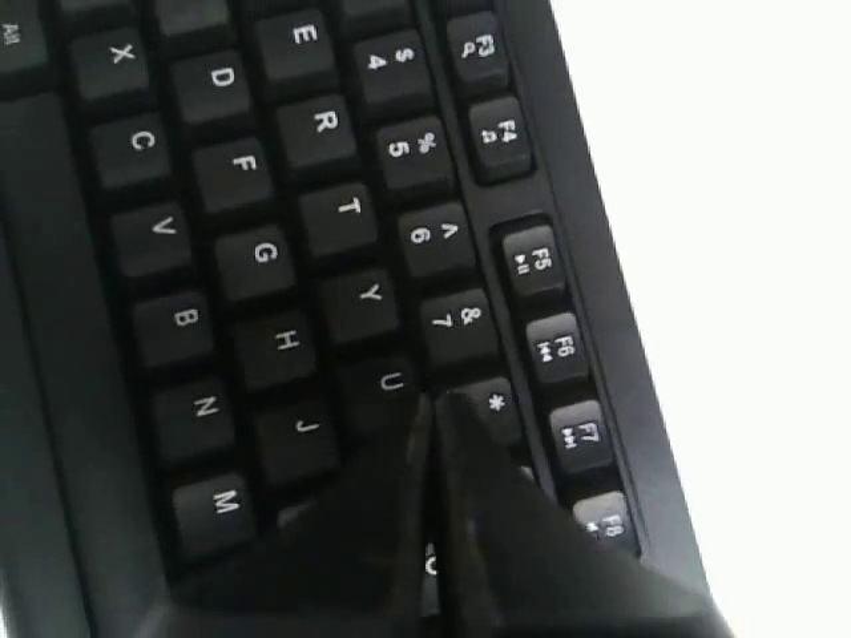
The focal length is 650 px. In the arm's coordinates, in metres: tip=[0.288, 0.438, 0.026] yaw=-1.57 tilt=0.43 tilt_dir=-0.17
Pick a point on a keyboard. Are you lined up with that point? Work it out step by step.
Keyboard: at (294, 218)
Spot straight below the gripper: (424, 460)
Offset right in the picture: about -0.029 m
Offset up in the picture: about 0.050 m
Picture right, in the arm's axes = (cos(yaw), sin(yaw)) = (cos(-1.57), sin(-1.57)) = (0.001, -1.000)
Picture up, in the arm's axes = (-sin(yaw), cos(yaw)) = (1.000, 0.001)
Move = offset right * picture right + offset up * picture up = -0.029 * (0.001, -1.000) + 0.050 * (1.000, 0.001) = (0.050, 0.029) m
Target = tip + move = (0.288, 0.438) + (0.050, 0.029) = (0.338, 0.467) m
Distance to move = sqrt(0.050^2 + 0.029^2) = 0.058 m
Lined up (within 0.02 m)? 0.058 >= 0.02, so no
